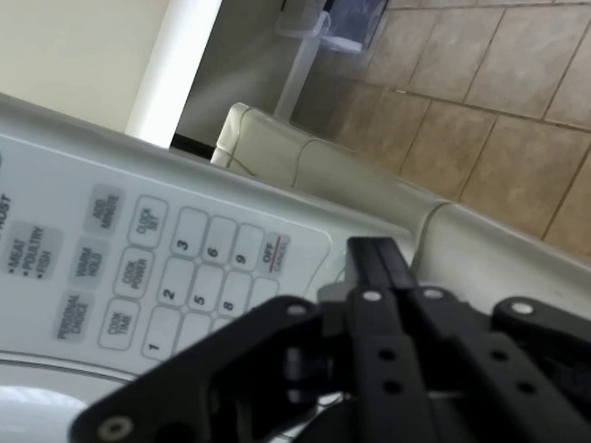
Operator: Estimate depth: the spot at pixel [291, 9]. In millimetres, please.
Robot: The spot at pixel [291, 9] sits about 2418 millimetres away.
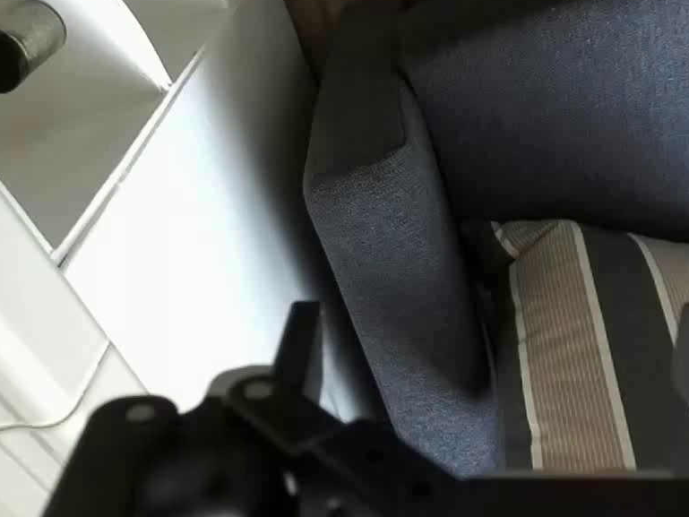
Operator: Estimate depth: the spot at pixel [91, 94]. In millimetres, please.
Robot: The spot at pixel [91, 94] sits about 559 millimetres away.
